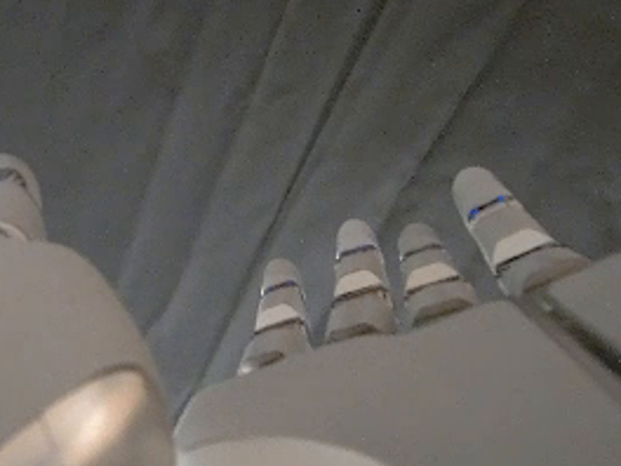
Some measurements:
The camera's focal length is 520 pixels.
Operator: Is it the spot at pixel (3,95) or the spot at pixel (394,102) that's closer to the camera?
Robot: the spot at pixel (394,102)
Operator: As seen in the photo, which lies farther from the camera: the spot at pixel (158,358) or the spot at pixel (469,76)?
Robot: the spot at pixel (158,358)
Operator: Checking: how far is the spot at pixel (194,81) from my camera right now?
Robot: roughly 59.1 cm
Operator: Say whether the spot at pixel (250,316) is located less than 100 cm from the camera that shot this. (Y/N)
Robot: Y
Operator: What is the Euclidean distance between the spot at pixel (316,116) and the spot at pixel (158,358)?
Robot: roughly 35.7 cm
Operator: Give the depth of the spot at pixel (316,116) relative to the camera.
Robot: roughly 56.4 cm
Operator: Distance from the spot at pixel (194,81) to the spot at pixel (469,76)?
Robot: roughly 28.7 cm
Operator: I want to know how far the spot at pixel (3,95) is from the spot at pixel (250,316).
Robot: roughly 45.7 cm
